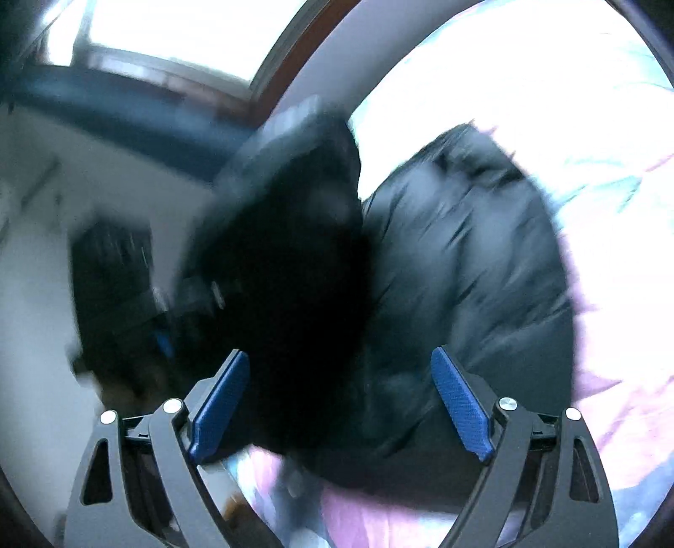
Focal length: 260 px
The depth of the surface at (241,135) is 75 cm.
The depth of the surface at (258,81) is 64 cm.
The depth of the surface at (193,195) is 102 cm.
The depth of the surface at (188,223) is 116 cm.
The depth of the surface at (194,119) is 67 cm.
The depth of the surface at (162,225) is 115 cm.
